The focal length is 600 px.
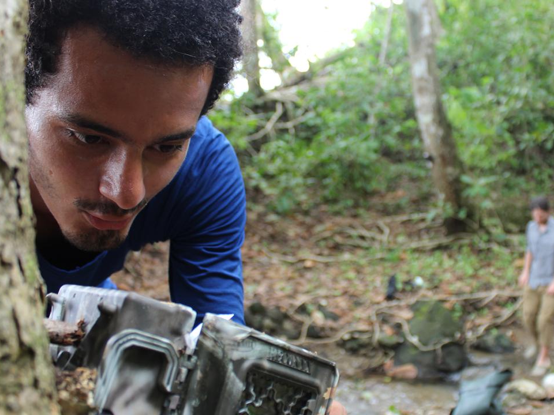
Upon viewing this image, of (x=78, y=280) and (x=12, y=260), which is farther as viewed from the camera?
(x=78, y=280)

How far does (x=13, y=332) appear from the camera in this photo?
0.66 metres

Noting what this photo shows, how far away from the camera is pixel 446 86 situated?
11014 mm

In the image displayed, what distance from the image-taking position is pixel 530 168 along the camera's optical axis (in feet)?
32.4

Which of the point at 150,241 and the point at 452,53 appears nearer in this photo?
the point at 150,241

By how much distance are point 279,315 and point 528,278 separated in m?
2.47

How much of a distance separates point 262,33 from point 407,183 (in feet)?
12.6

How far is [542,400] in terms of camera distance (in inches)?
190

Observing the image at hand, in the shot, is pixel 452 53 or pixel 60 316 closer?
pixel 60 316

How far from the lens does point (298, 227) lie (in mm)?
9182

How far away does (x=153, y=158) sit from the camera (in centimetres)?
139

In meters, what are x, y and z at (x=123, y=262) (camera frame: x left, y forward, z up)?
(0.58, 2.29, -0.21)

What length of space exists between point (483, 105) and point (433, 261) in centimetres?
238

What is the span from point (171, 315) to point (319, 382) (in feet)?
1.05

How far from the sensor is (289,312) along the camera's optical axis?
6.24 meters

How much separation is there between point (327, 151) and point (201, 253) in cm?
735

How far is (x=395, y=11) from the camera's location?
11720 millimetres

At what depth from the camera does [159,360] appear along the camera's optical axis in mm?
958

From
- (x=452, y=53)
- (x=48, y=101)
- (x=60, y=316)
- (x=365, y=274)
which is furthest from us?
(x=452, y=53)

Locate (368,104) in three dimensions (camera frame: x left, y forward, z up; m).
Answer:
(-1.47, 9.58, 1.66)

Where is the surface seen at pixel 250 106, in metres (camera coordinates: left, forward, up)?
(0.41, 9.45, 1.58)

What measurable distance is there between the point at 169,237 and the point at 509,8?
8.72 meters

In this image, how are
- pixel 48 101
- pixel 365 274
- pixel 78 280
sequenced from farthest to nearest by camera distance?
pixel 365 274 → pixel 78 280 → pixel 48 101
